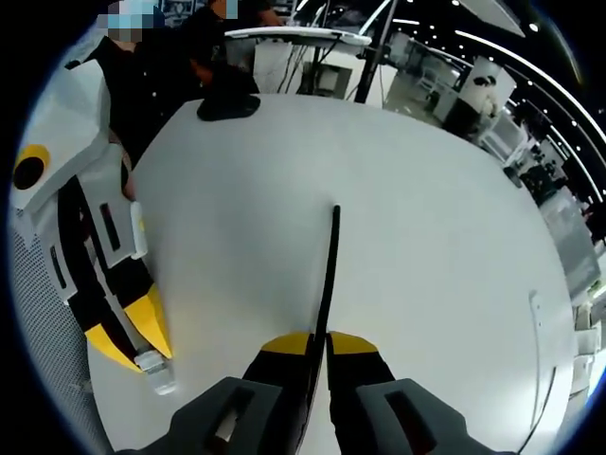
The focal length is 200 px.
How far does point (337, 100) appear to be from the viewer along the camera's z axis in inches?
13.15

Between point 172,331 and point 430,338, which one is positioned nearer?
point 172,331

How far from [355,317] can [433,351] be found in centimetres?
7.9

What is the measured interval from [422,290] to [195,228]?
201 mm

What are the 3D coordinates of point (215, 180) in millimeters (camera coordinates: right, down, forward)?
(-96, -54, 176)

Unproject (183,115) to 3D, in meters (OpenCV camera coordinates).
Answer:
(-0.221, -0.206, 0.243)

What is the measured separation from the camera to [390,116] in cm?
34.7

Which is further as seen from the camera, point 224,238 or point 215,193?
point 215,193

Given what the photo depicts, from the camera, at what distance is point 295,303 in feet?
0.431

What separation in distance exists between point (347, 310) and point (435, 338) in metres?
0.085

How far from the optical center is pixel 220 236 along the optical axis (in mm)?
147

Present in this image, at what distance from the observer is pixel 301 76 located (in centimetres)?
118.8

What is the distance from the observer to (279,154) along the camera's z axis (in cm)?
21.0

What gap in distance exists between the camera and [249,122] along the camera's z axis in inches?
9.49

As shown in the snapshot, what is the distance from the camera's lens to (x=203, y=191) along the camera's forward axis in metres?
0.167

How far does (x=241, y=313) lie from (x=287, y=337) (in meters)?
0.045

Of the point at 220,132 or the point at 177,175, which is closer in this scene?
the point at 177,175

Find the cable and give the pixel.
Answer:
(331, 257)
